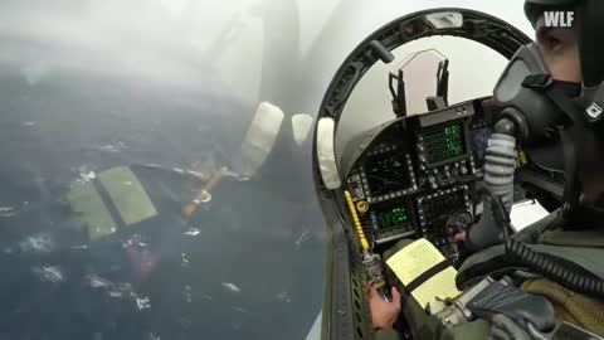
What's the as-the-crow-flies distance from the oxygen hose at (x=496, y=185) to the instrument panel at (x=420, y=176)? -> 0.67 metres
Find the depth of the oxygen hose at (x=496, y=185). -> 1.37 metres
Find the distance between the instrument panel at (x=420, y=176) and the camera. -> 2.04 metres
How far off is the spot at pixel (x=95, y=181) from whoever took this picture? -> 1.43 metres
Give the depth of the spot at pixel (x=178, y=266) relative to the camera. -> 1.50 metres
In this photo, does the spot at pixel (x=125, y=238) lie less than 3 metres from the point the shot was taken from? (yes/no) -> yes
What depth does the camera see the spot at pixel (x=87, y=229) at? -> 1.39 metres
